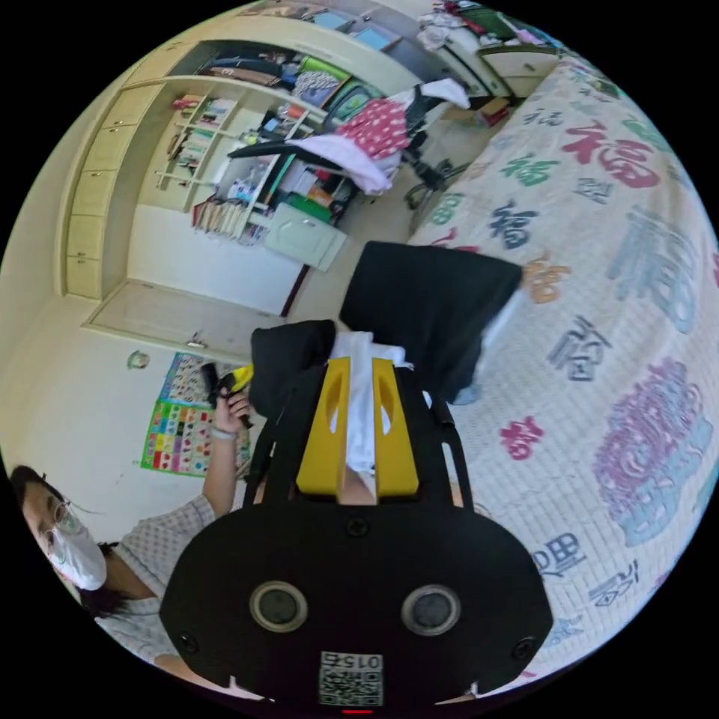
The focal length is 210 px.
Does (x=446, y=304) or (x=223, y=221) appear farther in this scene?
(x=223, y=221)

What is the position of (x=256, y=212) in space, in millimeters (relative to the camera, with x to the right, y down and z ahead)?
(-823, -1233, 1325)

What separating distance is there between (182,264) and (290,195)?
1.418m

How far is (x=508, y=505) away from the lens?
0.166 meters

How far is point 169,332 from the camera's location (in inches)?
57.25

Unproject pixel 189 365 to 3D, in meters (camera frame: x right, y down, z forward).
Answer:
(-1.362, 0.008, 1.375)

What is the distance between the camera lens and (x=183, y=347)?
1448mm

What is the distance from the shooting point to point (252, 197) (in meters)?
1.267

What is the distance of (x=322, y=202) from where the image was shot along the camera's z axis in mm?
1545

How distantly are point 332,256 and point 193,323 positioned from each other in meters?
1.515

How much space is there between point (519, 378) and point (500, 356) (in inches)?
1.38

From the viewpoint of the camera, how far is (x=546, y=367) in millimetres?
169

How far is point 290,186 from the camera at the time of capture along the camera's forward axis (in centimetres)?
133.2

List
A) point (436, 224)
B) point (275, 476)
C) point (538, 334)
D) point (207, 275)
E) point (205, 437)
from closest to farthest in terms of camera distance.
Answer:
point (275, 476) < point (538, 334) < point (436, 224) < point (205, 437) < point (207, 275)

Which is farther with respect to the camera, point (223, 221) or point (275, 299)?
point (275, 299)

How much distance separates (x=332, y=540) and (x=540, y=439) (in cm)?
23.1

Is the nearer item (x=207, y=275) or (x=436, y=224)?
(x=436, y=224)

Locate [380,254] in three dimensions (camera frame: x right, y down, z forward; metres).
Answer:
(0.038, -0.183, 0.320)

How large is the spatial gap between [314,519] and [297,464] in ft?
0.072

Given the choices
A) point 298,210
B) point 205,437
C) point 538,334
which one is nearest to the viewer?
point 538,334

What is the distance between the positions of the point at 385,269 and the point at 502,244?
0.179 metres

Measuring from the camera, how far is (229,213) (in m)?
1.208

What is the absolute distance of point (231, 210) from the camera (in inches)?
47.15
